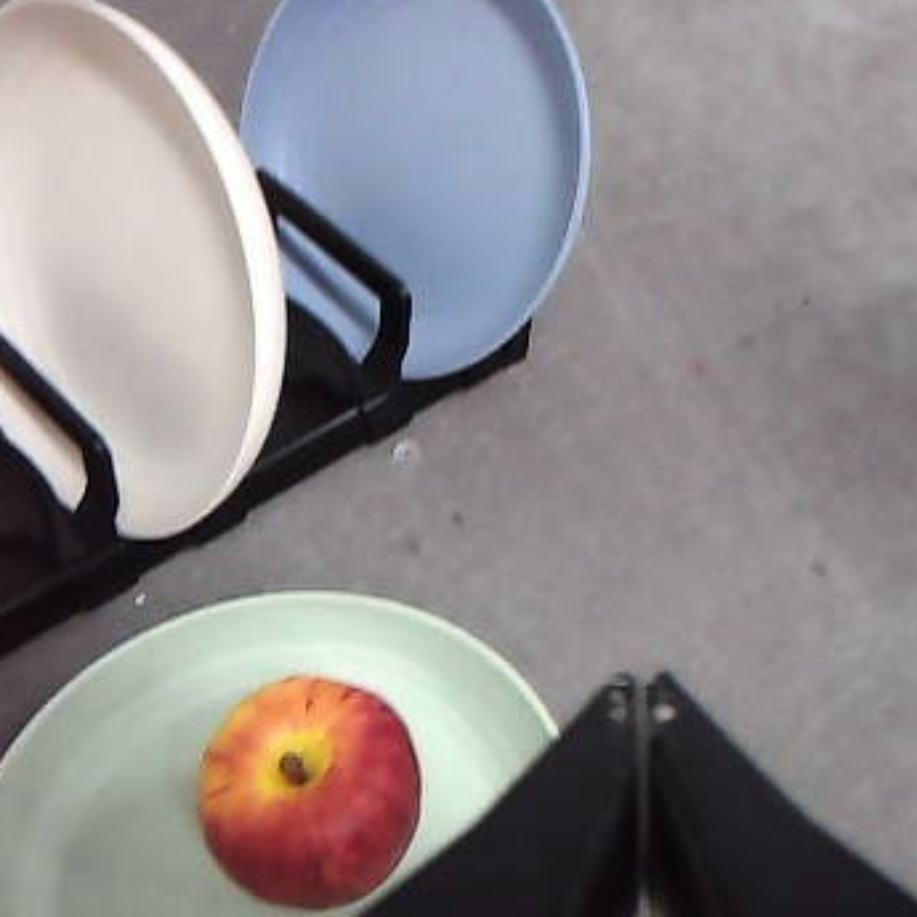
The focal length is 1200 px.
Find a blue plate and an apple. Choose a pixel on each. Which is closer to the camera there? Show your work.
Blue plate: pixel (418, 91), depth: about 54.9 cm
Apple: pixel (312, 774), depth: about 37.0 cm
Comparison: 37.0 < 54.9
Answer: apple
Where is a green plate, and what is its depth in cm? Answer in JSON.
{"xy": [86, 854], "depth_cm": 41.8}
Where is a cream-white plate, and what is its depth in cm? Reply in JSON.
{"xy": [104, 224], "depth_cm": 47.5}
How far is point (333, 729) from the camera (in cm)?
37.7
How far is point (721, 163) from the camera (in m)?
0.735
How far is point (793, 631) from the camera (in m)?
0.523
